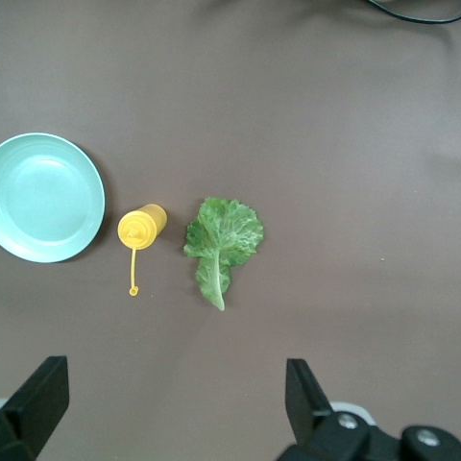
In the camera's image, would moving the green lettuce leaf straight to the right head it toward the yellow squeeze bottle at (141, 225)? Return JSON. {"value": "no"}
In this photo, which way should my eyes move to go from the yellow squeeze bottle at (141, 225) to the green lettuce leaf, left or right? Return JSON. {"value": "right"}
